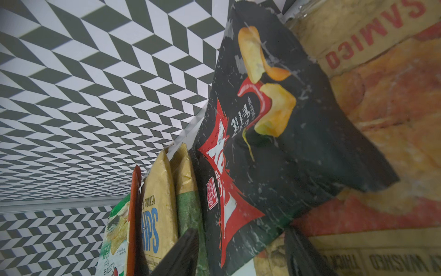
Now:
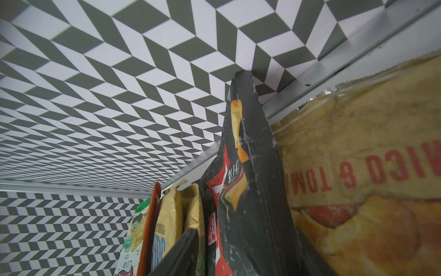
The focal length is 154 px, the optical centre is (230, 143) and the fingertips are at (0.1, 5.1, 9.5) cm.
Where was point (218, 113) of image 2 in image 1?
[197, 78]
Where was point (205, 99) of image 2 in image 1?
[184, 61]
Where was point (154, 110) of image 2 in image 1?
[129, 77]
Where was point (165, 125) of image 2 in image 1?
[143, 97]
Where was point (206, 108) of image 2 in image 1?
[185, 73]
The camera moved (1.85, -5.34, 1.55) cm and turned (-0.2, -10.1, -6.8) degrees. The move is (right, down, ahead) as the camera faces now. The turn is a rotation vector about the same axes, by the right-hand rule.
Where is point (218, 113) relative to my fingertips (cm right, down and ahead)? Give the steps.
Same point in image 1: (197, 78)
Lens distortion: small
With the camera's turn undone = (197, 78) rotated by (0.2, 10.1, 6.8) degrees = (232, 77)
Shift in y = 77 - 113 = -36 px
Pixels from centre = 77 - 143 = -66 px
Depth = (focal length × move down - pixels from centre × move ahead) / shift = (154 × (-5.34) - (-66) × 1.55) / (-36) = (-822.36 - (-102.3)) / (-36) = -720.06 / (-36) = 20.0 cm
Right of the camera ≈ -1.6 cm
Down from the camera ≈ -3.7 cm
Offset = (right, down, depth) - fingertips = (-1.6, -3.7, 20.0) - (0.1, 5.1, 9.5) = (-1.7, -8.8, 10.5) cm
Would closing now pinch that exact spot? no
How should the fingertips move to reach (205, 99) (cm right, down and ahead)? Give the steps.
Same point in image 1: (184, 61)
Lens distortion: small
With the camera's turn undone = (184, 61) rotated by (0.2, 10.1, 6.8) degrees = (222, 60)
Shift in y = 60 - 99 = -39 px
Pixels from centre = 60 - 143 = -83 px
Depth = (focal length × move down - pixels from centre × move ahead) / shift = (154 × (-5.34) - (-83) × 1.55) / (-39) = (-822.36 - (-128.65)) / (-39) = -693.71 / (-39) = 17.8 cm
Right of the camera ≈ -2.9 cm
Down from the camera ≈ -4.8 cm
Offset = (right, down, depth) - fingertips = (-2.9, -4.8, 17.8) - (0.1, 5.1, 9.5) = (-3.0, -9.9, 8.3) cm
Would closing now pinch that exact spot? no
